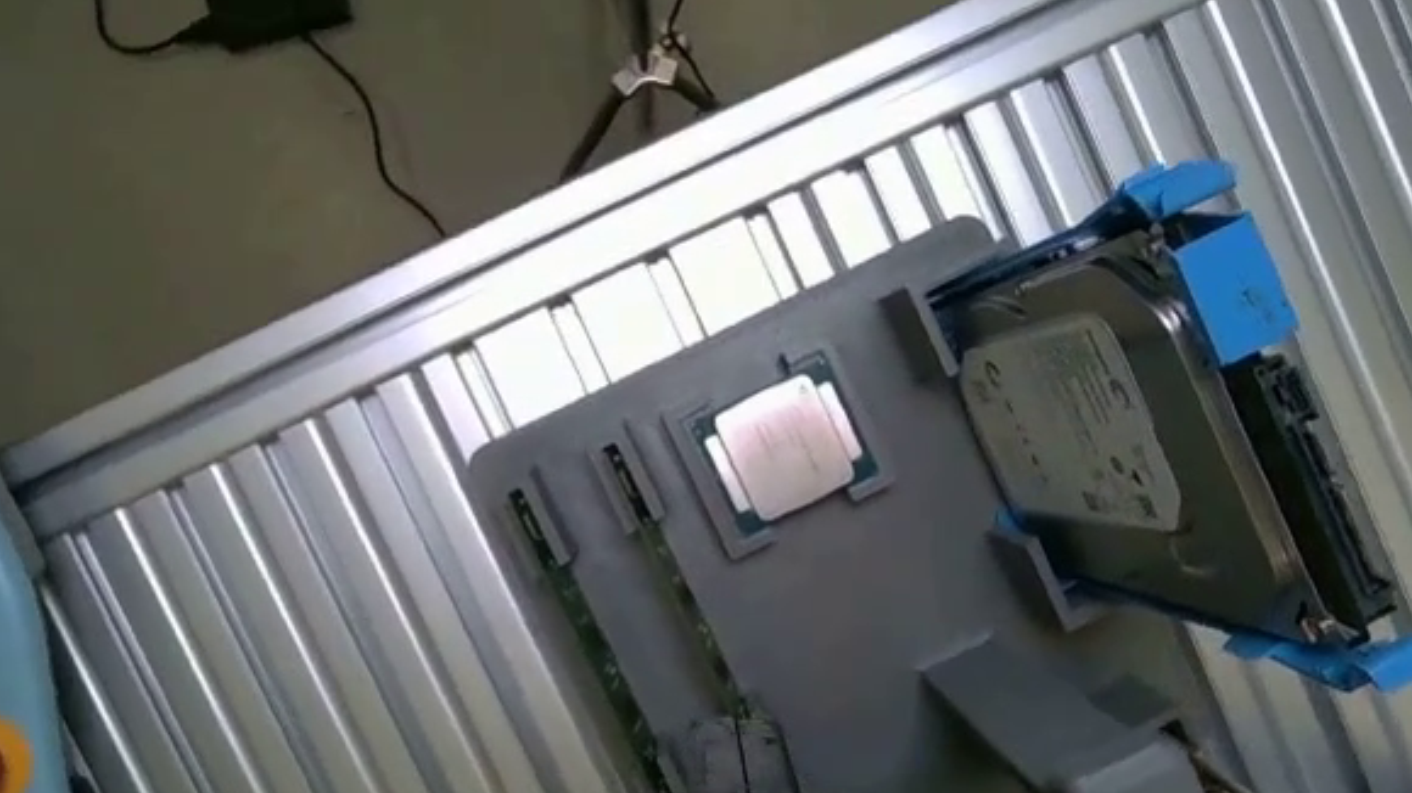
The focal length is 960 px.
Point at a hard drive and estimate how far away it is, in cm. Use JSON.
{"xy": [1162, 463], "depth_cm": 23.0}
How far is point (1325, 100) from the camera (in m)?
0.350
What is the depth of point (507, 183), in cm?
114.2
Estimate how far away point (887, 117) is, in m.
0.352
